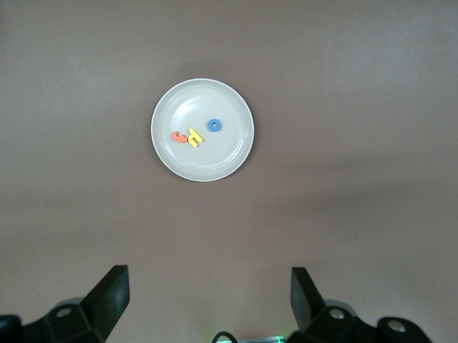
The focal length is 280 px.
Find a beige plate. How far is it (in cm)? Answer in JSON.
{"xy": [230, 161], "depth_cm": 55.9}
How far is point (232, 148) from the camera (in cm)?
55.8
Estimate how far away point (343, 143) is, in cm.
57.0
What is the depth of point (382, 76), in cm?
54.3
